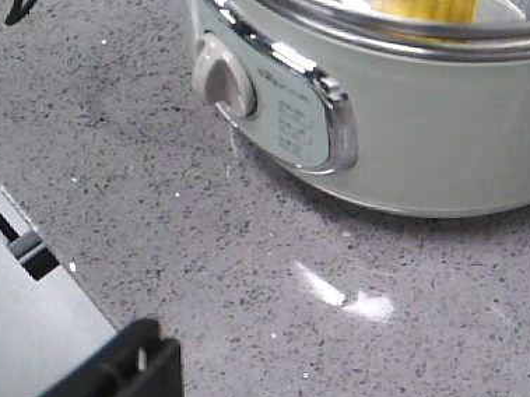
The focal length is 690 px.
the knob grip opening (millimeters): 35
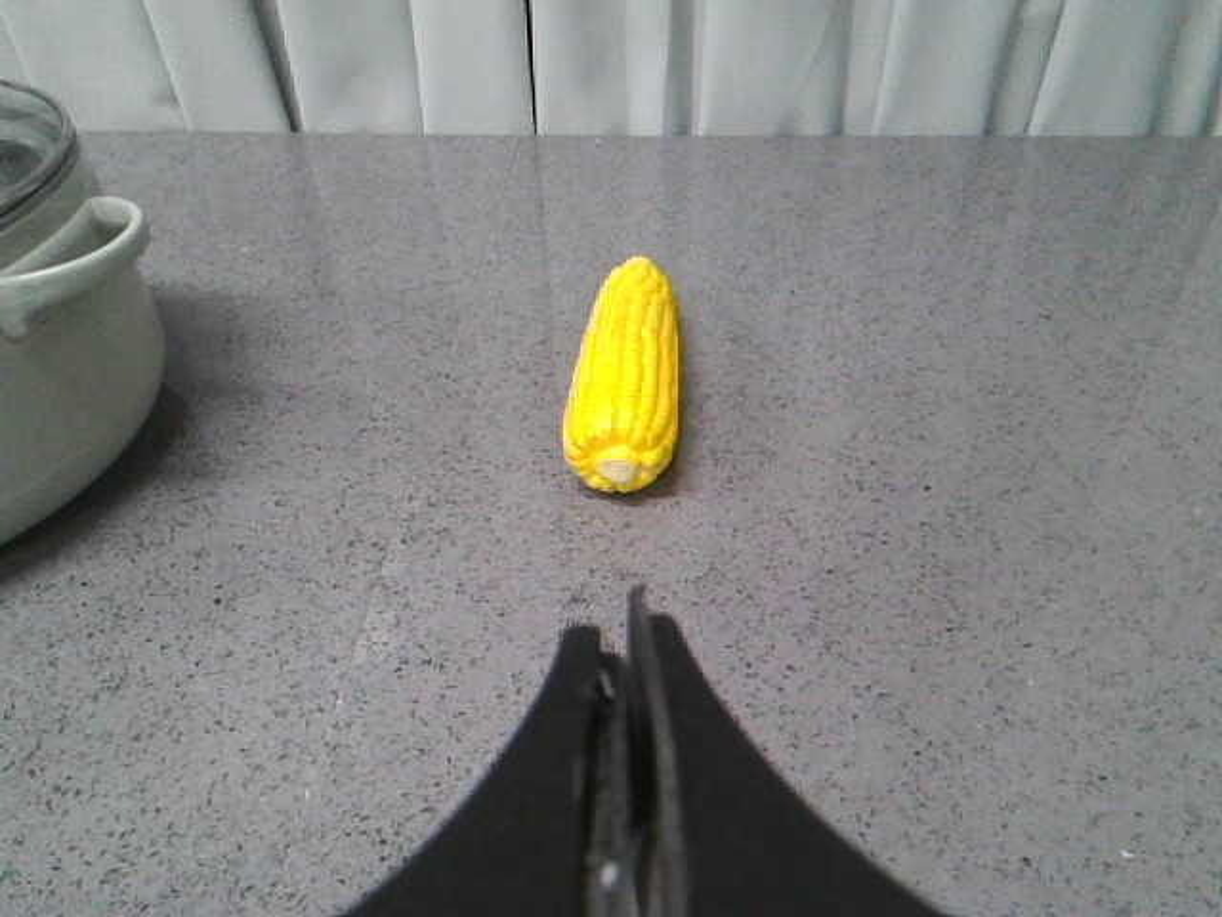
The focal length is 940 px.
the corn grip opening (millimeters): 49
